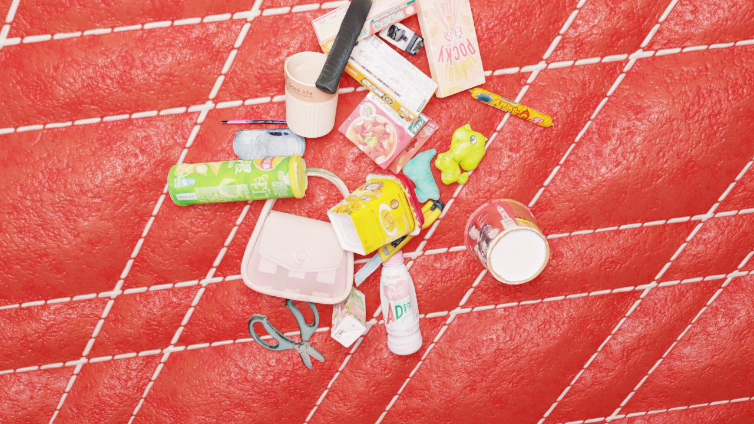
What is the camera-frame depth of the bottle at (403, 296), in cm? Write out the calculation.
Edge pixels: (392, 256), (408, 354)
True size parallel to the image plane ≈ 18.6 cm
Size in the image = √((408 − 392)² + (354 − 256)²) = 99 px
Focal length ≈ 540 px
Depth = focal length × true size ÷ size in the image = 540 × 18.6 ÷ 99 = 101.5 cm
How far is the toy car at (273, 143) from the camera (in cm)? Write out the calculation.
Edge pixels: (232, 145), (305, 141)
True size parallel to the image plane ≈ 12.1 cm
Size in the image = √((305 − 232)² + (145 − 141)²) = 73 px
Depth = focal length × true size ÷ size in the image = 540 × 12.1 ÷ 73 = 89.5 cm
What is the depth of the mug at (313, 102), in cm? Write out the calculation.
Edge pixels: (309, 51), (313, 138)
True size parallel to the image plane ≈ 13.6 cm
Size in the image = √((313 − 309)² + (138 − 51)²) = 87 px
Depth = focal length × true size ÷ size in the image = 540 × 13.6 ÷ 87 = 84.4 cm
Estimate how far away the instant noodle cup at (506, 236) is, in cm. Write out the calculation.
Edge pixels: (478, 208), (540, 272)
True size parallel to the image plane ≈ 15.9 cm
Size in the image = √((540 − 478)² + (272 − 208)²) = 89 px
Depth = focal length × true size ÷ size in the image = 540 × 15.9 ÷ 89 = 96.5 cm
